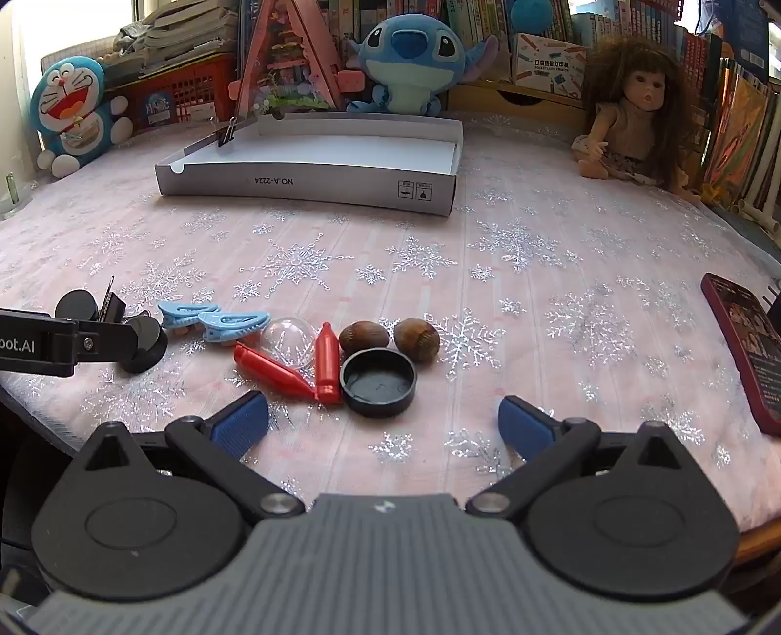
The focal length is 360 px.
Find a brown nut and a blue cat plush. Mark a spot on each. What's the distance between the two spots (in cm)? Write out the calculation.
Brown nut: at (416, 338), depth ≈ 17.0 cm
Blue cat plush: at (413, 56), depth ≈ 39.0 cm
Offset across the image ≈ 34.5 cm
Depth offset = 39.0 − 17.0 = 22.0 cm
Straight-line distance = √(offset across the image² + depth offset²) = √(34.5² + 22.0²) = 40.9 cm
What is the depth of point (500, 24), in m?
0.46
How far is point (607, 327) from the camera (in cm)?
19.4
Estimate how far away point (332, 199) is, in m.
0.29
